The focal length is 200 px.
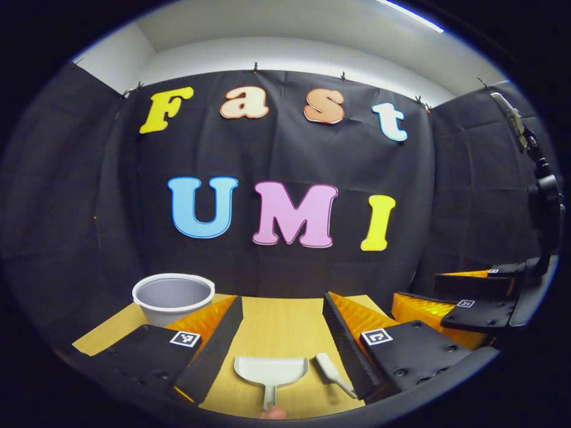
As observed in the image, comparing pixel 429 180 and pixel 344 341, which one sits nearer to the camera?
pixel 344 341

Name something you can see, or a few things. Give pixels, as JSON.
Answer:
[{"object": "wooden desktop", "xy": [280, 321]}, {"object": "small white broom", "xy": [332, 372]}, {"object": "white garbage bin", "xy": [173, 296]}, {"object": "small white dustpan", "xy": [271, 370]}]

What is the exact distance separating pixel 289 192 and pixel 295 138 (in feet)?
0.700

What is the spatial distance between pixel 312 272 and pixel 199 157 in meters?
0.616

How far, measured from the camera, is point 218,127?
1.893ft

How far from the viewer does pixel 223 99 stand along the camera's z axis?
22.11 inches

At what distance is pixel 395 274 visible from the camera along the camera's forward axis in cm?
68.1

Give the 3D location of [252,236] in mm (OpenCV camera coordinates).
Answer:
(-111, 86, 634)

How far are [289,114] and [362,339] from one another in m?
0.695

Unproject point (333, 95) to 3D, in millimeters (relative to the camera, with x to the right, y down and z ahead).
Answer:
(188, -509, 581)

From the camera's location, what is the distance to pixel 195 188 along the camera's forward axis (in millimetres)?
600

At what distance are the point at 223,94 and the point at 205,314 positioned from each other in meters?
0.764

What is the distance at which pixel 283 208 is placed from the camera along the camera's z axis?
625mm

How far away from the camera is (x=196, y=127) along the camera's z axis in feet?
1.881

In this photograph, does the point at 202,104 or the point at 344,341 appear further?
the point at 202,104

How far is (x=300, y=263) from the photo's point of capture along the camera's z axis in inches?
25.73

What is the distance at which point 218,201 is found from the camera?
1.992 feet
